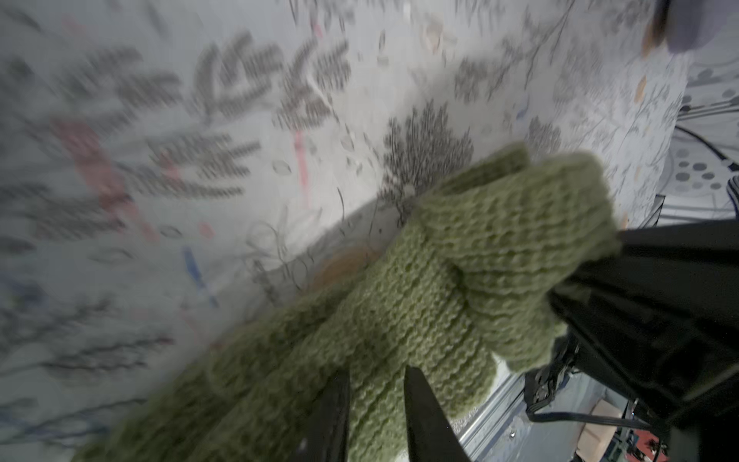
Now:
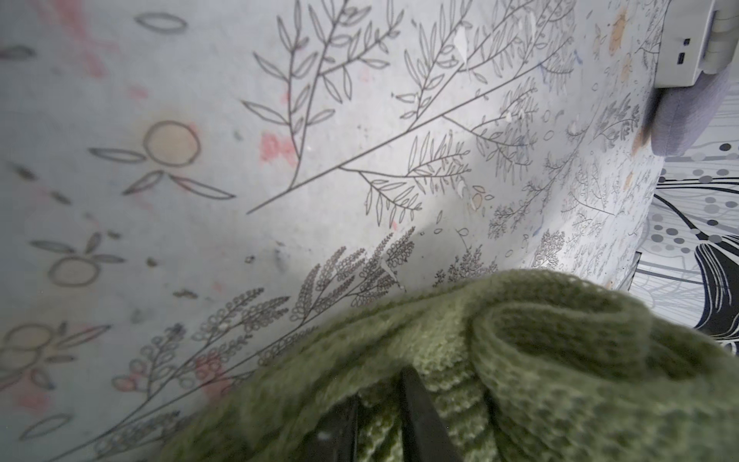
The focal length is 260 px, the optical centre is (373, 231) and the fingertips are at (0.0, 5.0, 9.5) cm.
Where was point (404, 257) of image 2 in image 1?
[339, 82]
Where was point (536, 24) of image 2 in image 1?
out of view
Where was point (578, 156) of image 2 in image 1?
[569, 27]
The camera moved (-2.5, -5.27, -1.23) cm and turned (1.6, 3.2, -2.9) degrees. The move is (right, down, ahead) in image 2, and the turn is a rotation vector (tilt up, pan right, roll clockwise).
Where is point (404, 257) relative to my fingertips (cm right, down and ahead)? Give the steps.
Same point in image 1: (339, 82)
Lens distortion: small
With the camera's turn undone = (339, 82) rotated by (-1.6, -3.2, 2.9) degrees = (332, 88)
Parallax in y = 88 - 257 = -169 px
Pixels from centre = 88 - 231 = -143 px
Depth = (focal length * move down - pixels from centre * move ahead) / parallax = (260 * (-5.27) - (-143) * (-1.23)) / (-169) = (-1370.2 - 175.89) / (-169) = -1546.09 / (-169) = 9.1 cm
Right of the camera = (x - centre x) * depth / focal length = (404 - 373) * 9.1 / 260 = 1.1 cm
Down from the camera = (y - centre y) * depth / focal length = (257 - 231) * 9.1 / 260 = 0.9 cm
Offset = (right, down, depth) - fingertips = (1.1, 0.9, 9.1) - (0.0, 5.0, 9.5) = (1.1, -4.1, -0.4) cm
Between the fingers? no
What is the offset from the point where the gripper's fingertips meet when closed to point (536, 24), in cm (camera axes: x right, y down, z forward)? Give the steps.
Same point in image 1: out of view, so can't triangulate
Depth: about 10.7 cm
Right of the camera: about 6.7 cm
Down from the camera: about -8.0 cm
Offset = (right, down, depth) - fingertips = (6.7, -8.0, 10.7) - (0.0, 5.0, 9.5) = (6.7, -13.0, 1.2) cm
Between the fingers? no
